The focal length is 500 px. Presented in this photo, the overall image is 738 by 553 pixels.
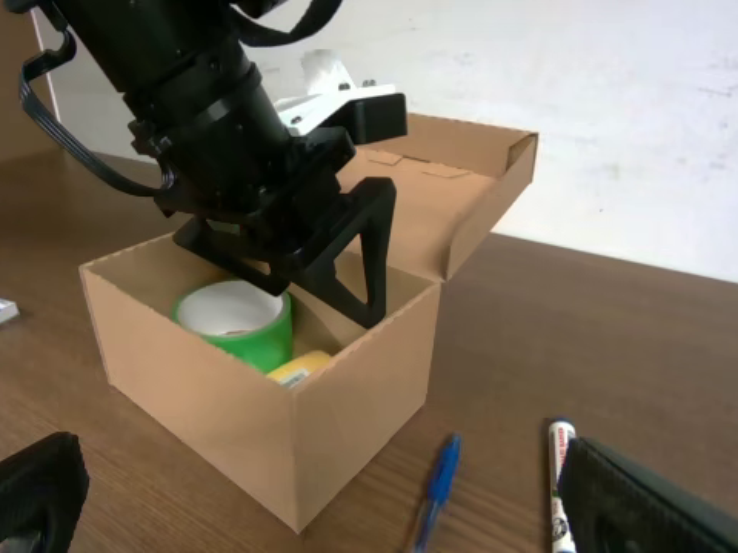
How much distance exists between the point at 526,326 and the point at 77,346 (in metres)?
0.388

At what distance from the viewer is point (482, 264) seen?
559 millimetres

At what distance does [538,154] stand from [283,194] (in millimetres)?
438

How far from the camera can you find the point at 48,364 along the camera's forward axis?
1.226 feet

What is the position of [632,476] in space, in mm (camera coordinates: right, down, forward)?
(40, 30, 79)

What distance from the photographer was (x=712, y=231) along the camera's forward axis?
0.533 metres

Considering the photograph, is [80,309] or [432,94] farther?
[432,94]

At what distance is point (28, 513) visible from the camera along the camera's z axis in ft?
0.239

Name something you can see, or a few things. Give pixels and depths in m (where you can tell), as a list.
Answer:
- roll (236, 326)
- box (326, 443): 0.259 m

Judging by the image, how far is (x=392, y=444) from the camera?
0.327 metres

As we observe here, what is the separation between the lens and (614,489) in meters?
0.082

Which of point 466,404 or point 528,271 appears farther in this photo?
point 528,271

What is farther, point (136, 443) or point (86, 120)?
point (86, 120)

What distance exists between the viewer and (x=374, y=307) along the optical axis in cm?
26.7

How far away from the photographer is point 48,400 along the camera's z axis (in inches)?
13.39

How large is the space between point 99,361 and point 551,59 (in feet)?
1.698

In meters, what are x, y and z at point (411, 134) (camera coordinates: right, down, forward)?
(0.036, -0.123, 0.435)

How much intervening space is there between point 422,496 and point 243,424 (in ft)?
0.377
